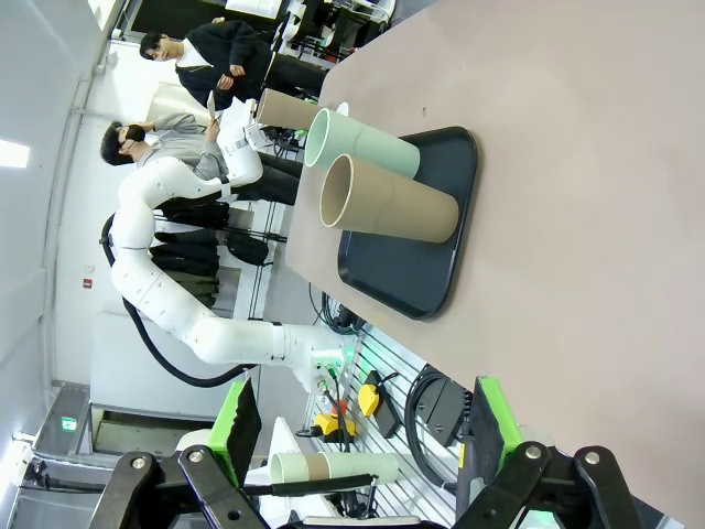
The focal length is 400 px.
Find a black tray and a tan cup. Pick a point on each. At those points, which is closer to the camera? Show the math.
Black tray: at (402, 272), depth ≈ 59.0 cm
Tan cup: at (368, 198), depth ≈ 42.3 cm
Comparison: 42.3 < 59.0
Closer to the camera: tan cup
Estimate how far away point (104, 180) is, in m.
3.49
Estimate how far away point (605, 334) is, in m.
0.29
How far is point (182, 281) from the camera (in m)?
3.88
